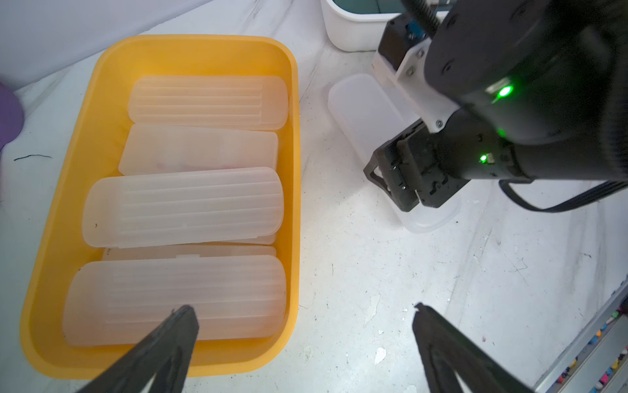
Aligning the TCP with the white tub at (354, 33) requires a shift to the right.
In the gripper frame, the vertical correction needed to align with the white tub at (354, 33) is 0.140 m up.
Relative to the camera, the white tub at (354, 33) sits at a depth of 0.333 m.
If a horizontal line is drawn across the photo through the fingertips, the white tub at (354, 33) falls above it.
